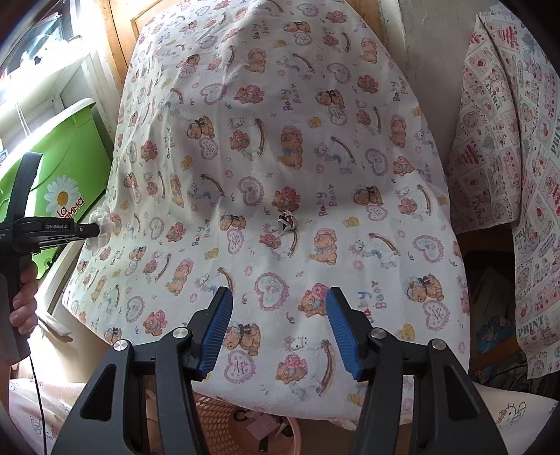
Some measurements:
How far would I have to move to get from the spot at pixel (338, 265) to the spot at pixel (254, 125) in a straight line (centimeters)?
about 16.6 cm
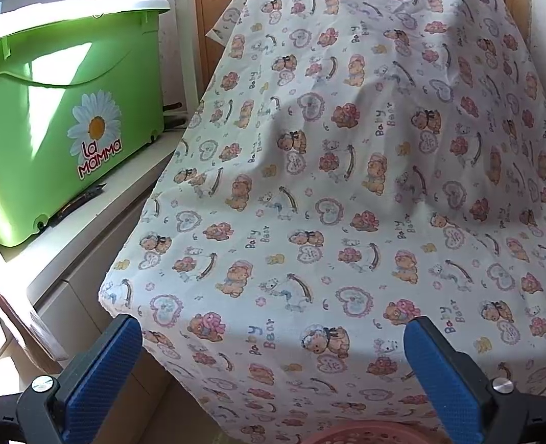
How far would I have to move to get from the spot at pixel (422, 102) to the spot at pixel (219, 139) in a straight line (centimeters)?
about 27.5 cm
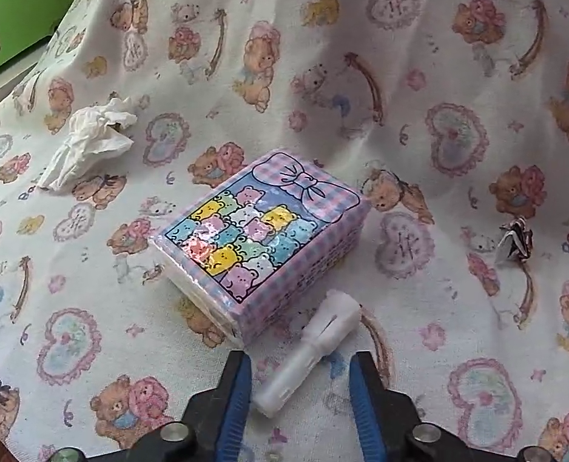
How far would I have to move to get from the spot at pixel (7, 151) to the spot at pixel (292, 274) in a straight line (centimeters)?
about 26.4 cm
